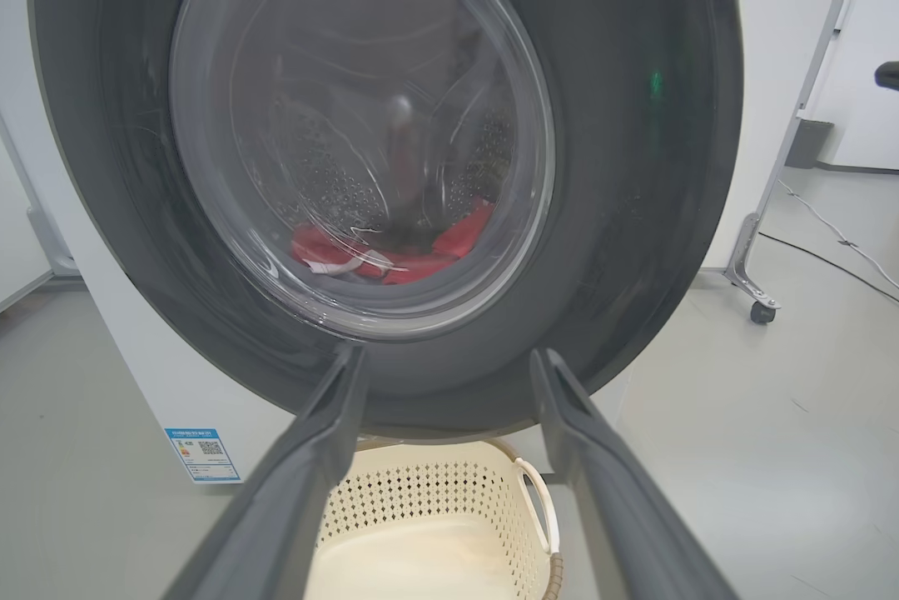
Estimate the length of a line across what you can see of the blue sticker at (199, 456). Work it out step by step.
True size ≈ 5.6 cm
Opposite edges: (185, 464), (223, 445)
Apparent size = √((223 − 185)² + (464 − 445)²) = 42 px
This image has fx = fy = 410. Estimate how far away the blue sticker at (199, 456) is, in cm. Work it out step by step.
Distance = focal length × true size ÷ apparent size = 410 × 5.6 ÷ 42 = 54.7 cm
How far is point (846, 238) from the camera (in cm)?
154.0
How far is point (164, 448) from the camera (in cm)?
54.1
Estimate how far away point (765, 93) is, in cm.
89.4
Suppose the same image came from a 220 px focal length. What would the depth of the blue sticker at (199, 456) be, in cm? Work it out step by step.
Distance = focal length × true size ÷ apparent size = 220 × 5.6 ÷ 42 = 29.3 cm
